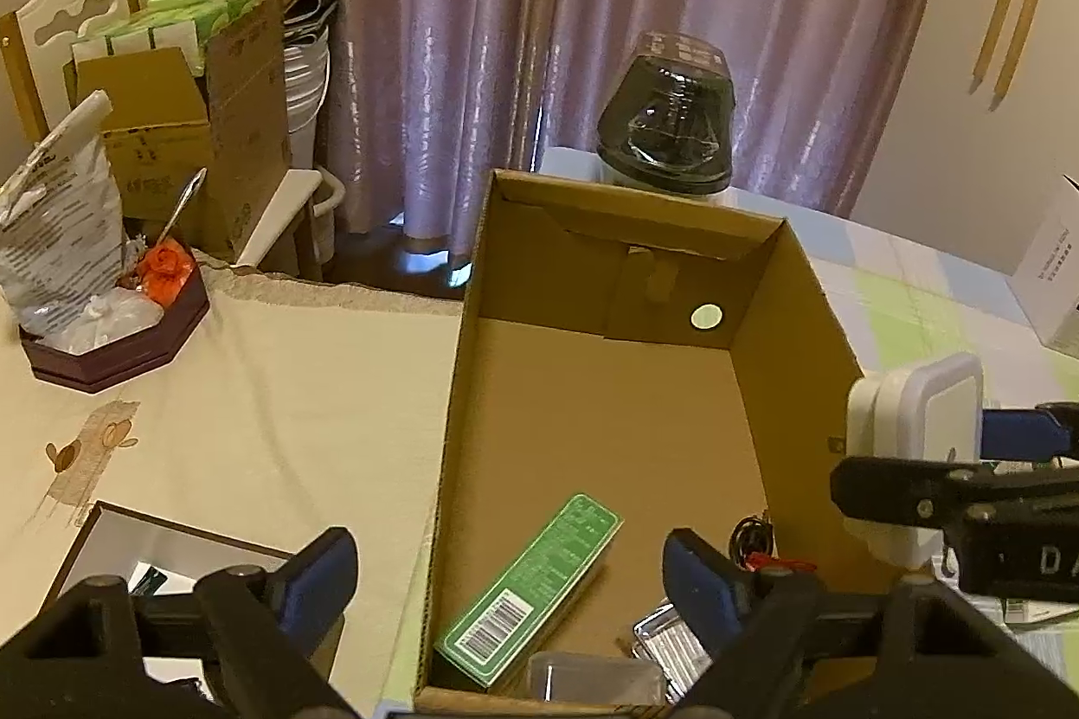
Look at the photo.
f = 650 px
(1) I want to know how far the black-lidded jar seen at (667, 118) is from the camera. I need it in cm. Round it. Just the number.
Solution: 50
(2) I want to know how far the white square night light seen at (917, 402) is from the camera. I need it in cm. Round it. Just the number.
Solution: 16
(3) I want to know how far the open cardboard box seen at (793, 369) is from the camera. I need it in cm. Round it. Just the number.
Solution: 39
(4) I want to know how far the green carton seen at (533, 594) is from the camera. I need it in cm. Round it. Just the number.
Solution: 29
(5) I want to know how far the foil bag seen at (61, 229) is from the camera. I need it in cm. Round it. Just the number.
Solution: 76
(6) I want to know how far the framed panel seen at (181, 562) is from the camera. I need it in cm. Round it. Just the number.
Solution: 55
